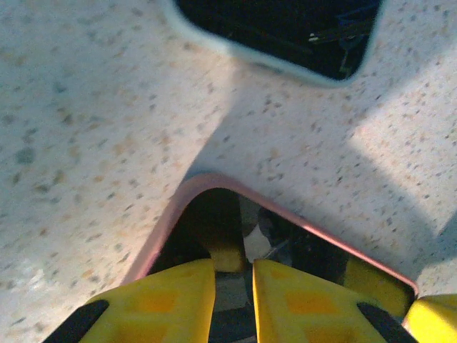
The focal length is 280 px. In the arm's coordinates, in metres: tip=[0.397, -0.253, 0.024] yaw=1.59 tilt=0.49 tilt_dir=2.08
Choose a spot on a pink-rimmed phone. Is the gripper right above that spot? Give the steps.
Pink-rimmed phone: at (186, 204)
Going straight down, the gripper lands at: (226, 265)
Error right in the image ≈ -0.013 m
Error up in the image ≈ 0.024 m
Image right, in the arm's axes = (cos(yaw), sin(yaw)) = (cos(1.59), sin(1.59)) = (-0.019, 1.000)
Image up, in the arm's axes = (-sin(yaw), cos(yaw)) = (-1.000, -0.019)
Move = error right * image right + error up * image up = -0.013 * (-0.019, 1.000) + 0.024 * (-1.000, -0.019) = (-0.024, -0.013) m
Target = tip + move = (0.397, -0.253) + (-0.024, -0.013) = (0.373, -0.266) m
Distance to move = sqrt((-0.024)^2 + (-0.013)^2) = 0.027 m
Lined up (within 0.02 m)? 0.027 >= 0.02, so no
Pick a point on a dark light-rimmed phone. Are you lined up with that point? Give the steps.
Dark light-rimmed phone: at (286, 28)
Going straight down, the gripper lands at: (226, 265)
Error right in the image ≈ 0.019 m
Error up in the image ≈ 0.078 m
Image right, in the arm's axes = (cos(yaw), sin(yaw)) = (cos(1.59), sin(1.59)) = (-0.019, 1.000)
Image up, in the arm's axes = (-sin(yaw), cos(yaw)) = (-1.000, -0.019)
Move = error right * image right + error up * image up = 0.019 * (-0.019, 1.000) + 0.078 * (-1.000, -0.019) = (-0.078, 0.018) m
Target = tip + move = (0.397, -0.253) + (-0.078, 0.018) = (0.319, -0.235) m
Distance to move = sqrt((-0.078)^2 + 0.018^2) = 0.080 m
Lined up (within 0.02 m)? 0.080 >= 0.02, so no
